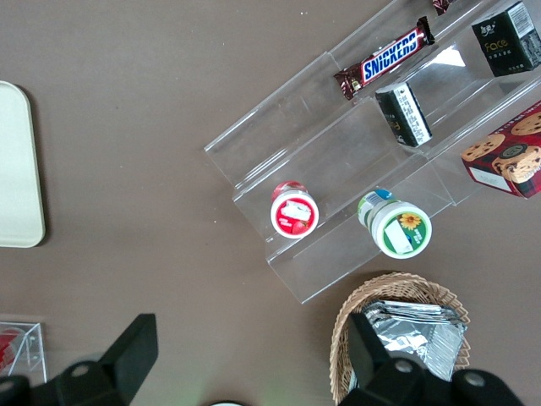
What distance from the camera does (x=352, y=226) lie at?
493 millimetres

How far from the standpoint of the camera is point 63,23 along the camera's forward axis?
47.1 centimetres

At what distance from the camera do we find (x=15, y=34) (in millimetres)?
474

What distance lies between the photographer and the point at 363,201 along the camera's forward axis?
38.2cm

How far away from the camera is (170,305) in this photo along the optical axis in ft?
1.935

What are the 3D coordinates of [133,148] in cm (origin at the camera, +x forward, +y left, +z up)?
(51.8, 22.6, 8.8)

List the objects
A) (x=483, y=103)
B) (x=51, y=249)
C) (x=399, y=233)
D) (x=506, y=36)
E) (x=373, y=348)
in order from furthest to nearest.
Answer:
1. (x=51, y=249)
2. (x=483, y=103)
3. (x=506, y=36)
4. (x=399, y=233)
5. (x=373, y=348)

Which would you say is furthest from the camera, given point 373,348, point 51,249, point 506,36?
point 51,249

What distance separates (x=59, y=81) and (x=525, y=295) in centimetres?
87.3

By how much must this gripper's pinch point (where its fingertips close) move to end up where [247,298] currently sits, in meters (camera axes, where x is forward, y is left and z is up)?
(0.433, 0.039, -0.118)

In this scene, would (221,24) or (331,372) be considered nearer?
(221,24)

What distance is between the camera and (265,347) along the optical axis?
2.020 feet

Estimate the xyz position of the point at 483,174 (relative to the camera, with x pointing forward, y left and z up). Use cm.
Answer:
(35.0, -22.7, 3.1)

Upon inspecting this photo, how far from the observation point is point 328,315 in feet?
1.972

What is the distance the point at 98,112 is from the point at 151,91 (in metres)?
0.091

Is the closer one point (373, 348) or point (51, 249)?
point (373, 348)

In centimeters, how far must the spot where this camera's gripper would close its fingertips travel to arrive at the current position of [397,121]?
31.6

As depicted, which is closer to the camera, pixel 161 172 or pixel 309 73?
pixel 309 73

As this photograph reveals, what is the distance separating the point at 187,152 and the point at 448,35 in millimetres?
432

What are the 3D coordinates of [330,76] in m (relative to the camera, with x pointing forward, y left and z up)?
(0.495, -0.086, 0.194)

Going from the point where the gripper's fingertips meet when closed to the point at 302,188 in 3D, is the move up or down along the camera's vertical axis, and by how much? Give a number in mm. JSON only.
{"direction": "up", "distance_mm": 73}

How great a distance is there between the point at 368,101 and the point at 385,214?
25.5 centimetres

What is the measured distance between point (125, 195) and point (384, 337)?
1.590ft

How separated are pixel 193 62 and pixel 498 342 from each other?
2.445 ft

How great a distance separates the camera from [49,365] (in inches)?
24.34

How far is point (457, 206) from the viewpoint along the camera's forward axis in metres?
0.551

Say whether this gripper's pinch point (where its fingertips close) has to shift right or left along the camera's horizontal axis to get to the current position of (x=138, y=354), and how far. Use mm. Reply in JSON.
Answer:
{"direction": "left", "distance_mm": 41}
